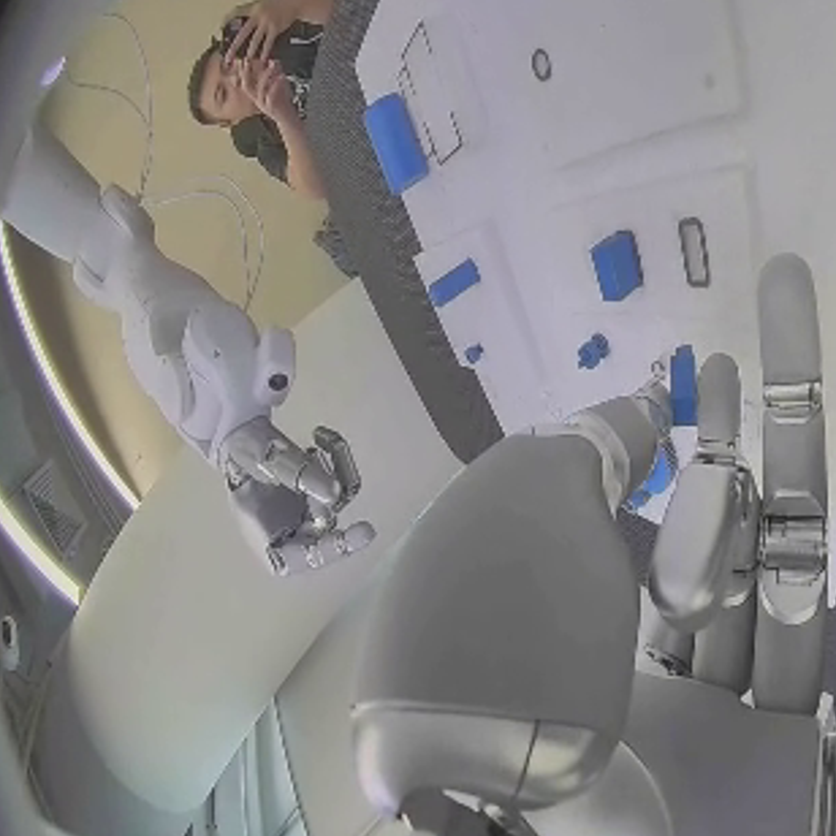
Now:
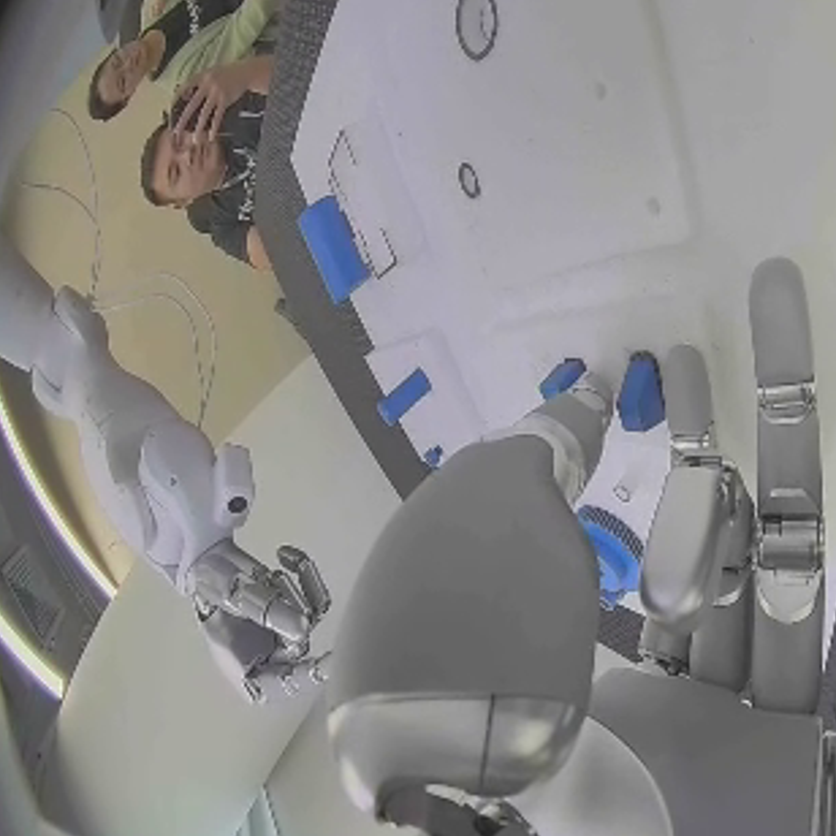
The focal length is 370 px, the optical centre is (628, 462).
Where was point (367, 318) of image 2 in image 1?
[419, 221]
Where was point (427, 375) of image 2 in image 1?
[476, 265]
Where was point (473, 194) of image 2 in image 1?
[544, 77]
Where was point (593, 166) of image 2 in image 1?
[657, 51]
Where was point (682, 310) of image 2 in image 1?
[730, 181]
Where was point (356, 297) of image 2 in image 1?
[409, 197]
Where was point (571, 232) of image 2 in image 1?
[633, 109]
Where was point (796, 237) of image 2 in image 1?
[833, 116]
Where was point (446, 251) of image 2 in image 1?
[510, 137]
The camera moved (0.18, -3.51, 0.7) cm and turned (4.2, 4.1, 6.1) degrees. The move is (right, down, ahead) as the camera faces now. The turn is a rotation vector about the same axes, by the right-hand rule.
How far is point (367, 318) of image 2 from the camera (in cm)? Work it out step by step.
Match in image 1: (419, 221)
Lens distortion: too large to triangulate
Estimated depth ≈ 27.1 cm
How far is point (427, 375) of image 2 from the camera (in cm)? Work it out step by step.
Match in image 1: (476, 265)
Lens distortion: too large to triangulate
Estimated depth ≈ 23.1 cm
